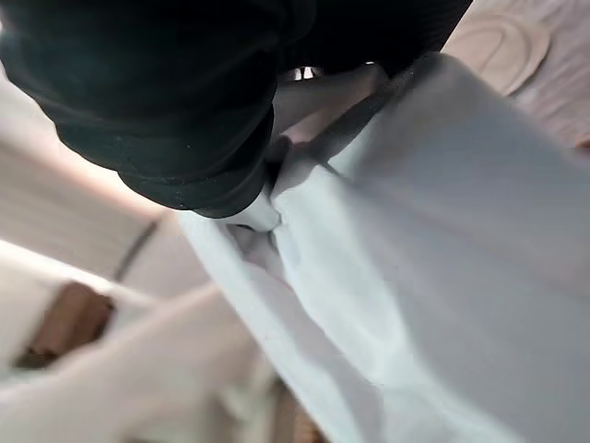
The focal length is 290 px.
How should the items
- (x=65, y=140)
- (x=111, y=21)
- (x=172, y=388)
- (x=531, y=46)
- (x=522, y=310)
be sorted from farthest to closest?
(x=531, y=46) → (x=172, y=388) → (x=522, y=310) → (x=65, y=140) → (x=111, y=21)

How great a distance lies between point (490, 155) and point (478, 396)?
67 mm

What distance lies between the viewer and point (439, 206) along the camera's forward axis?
0.086 m

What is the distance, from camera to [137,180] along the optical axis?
0.067 meters

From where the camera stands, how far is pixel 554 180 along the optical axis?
0.084m

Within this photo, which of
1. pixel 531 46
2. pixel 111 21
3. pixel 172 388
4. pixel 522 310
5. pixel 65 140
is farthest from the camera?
pixel 531 46

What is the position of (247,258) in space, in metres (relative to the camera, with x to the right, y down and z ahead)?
(-0.012, 0.008, 0.095)

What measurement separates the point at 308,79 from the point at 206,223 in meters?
0.053

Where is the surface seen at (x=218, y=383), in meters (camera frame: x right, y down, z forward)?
(-0.074, 0.166, 0.328)

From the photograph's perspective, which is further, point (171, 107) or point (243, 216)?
point (243, 216)

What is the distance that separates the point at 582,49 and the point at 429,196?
81.0cm

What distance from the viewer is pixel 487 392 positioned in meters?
0.073

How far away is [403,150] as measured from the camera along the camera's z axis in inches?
3.45

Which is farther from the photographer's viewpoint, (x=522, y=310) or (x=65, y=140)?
(x=522, y=310)

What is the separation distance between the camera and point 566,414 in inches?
2.81

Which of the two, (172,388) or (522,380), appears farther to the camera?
(172,388)

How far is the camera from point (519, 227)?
8.4 centimetres

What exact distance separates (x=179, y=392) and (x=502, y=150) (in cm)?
34.7

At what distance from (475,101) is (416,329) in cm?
7.0

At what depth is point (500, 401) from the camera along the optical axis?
7.3cm

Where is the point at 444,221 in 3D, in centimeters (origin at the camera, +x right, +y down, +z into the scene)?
(4.7, -0.4, 8.5)

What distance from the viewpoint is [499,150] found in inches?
3.41

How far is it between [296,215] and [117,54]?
0.058 metres
